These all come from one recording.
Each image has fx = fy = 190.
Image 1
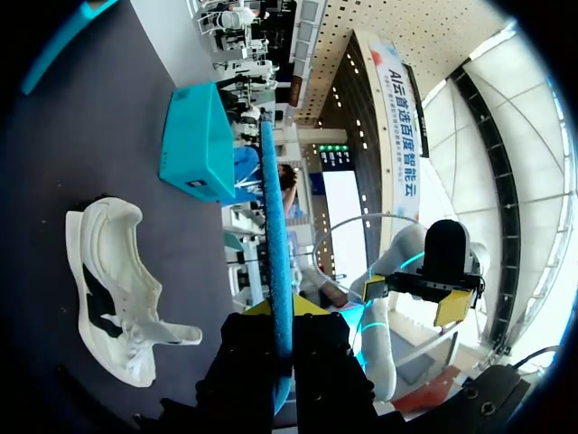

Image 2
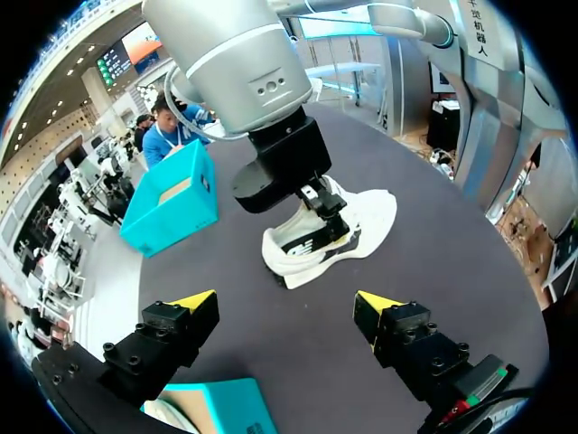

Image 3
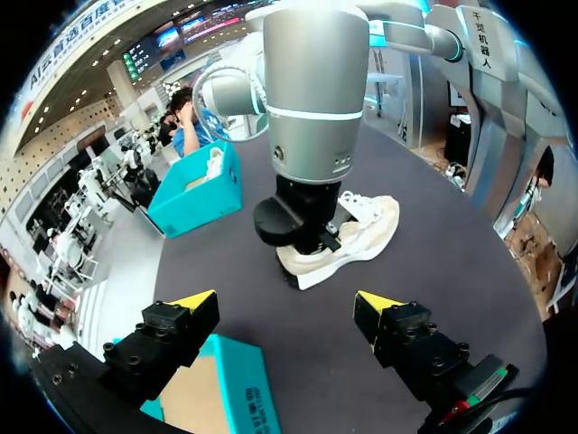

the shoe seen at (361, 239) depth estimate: 0.34m
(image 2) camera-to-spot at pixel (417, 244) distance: 0.33m
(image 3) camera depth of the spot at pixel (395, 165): 0.54m
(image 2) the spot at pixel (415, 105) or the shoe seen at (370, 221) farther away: the spot at pixel (415, 105)
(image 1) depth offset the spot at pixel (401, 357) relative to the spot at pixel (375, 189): -4.04m
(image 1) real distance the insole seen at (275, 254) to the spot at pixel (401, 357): 2.49m
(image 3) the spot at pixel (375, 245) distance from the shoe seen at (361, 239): 0.04m
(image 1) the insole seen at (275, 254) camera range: 0.06m
